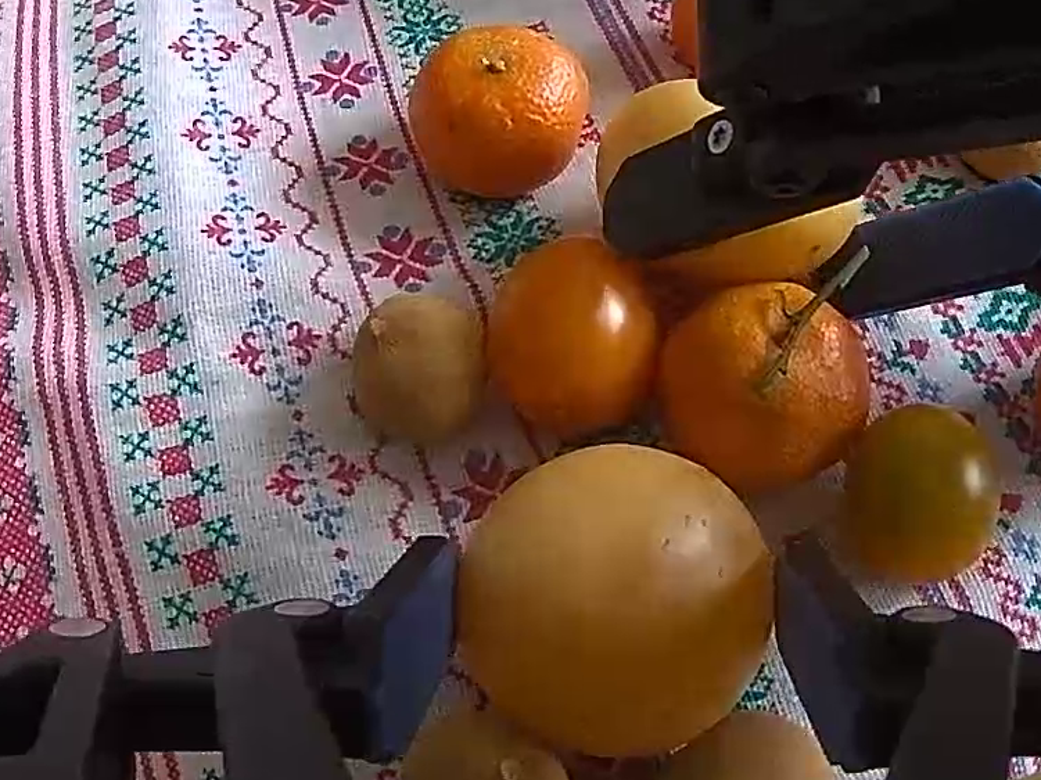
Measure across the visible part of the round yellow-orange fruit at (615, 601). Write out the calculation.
Real size ≈ 4.8 cm
Opposite edges: (615, 444), (615, 757)
Size in pixels = 757 - 444 = 313 px
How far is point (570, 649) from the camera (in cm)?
14.2
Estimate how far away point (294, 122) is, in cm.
22.9
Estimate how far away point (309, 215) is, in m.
0.216
